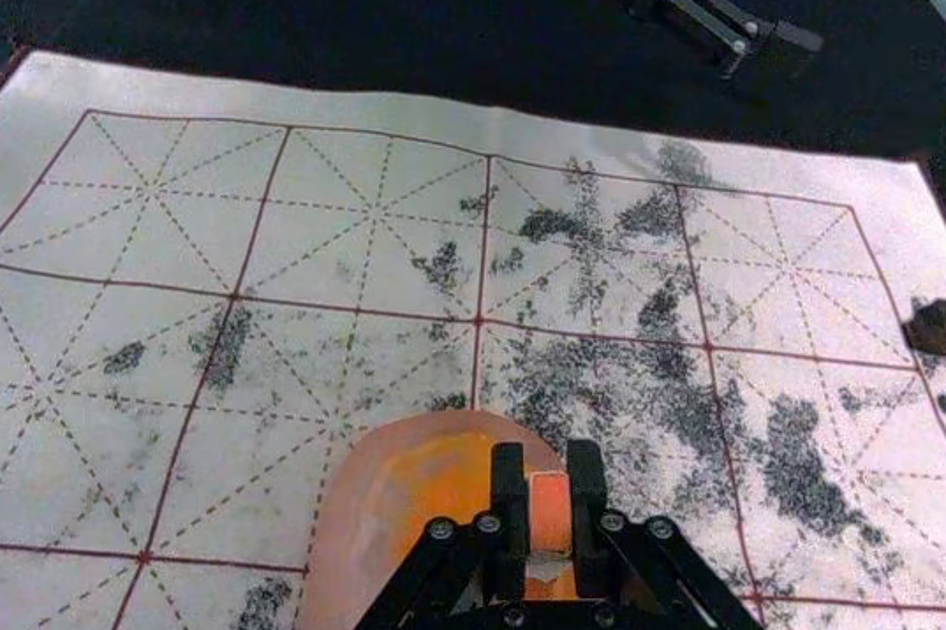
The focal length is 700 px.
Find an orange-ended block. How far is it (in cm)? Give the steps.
Position in the image: (548, 488)
Endpoints: (547, 471), (551, 550)
Apparent size = √((551 − 547)² + (550 − 471)²) = 79 px
Actual size ≈ 1.6 cm
Distance = focal length × actual size / apparent size = 700 × 1.6 / 79 = 14.2 cm
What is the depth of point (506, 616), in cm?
10.7
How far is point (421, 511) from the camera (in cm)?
22.0
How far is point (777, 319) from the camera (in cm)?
31.0
